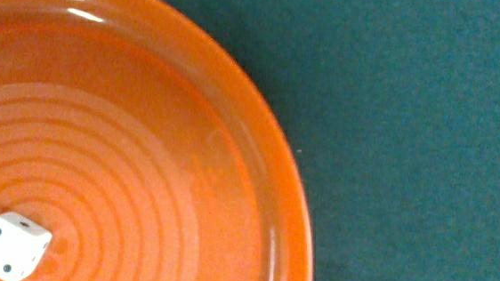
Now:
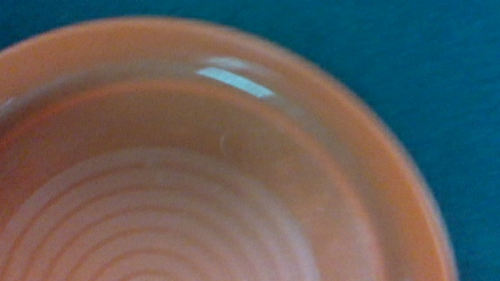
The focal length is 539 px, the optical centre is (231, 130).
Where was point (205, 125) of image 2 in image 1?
[125, 81]
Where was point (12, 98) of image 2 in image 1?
out of view
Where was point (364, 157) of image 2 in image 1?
[256, 143]
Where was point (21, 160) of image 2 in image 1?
out of view
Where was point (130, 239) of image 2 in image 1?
[32, 167]
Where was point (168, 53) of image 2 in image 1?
[104, 5]
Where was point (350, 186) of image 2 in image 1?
[241, 168]
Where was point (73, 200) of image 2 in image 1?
out of view
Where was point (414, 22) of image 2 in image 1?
[337, 35]
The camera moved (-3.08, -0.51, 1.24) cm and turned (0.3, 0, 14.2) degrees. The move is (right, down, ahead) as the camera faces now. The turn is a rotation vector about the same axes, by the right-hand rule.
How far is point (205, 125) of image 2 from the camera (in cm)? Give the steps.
Same point in image 1: (125, 81)
Lens distortion: small
With the camera's turn undone = (125, 81) rotated by (-0.3, 0, -14.2) degrees = (117, 111)
Parallax in x = 117 - 205 = -88 px
Pixels from centre = 117 - 231 = -114 px
Depth = (focal length × move right - pixels from centre × move ahead) / parallax = (539 × (-3.08) - (-114) × 1.24) / (-88) = (-1660.12 - (-141.36)) / (-88) = -1518.76 / (-88) = 17.3 cm
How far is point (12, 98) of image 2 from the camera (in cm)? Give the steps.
Same point in image 1: out of view, so can't triangulate
Estimated depth ≈ 16.8 cm
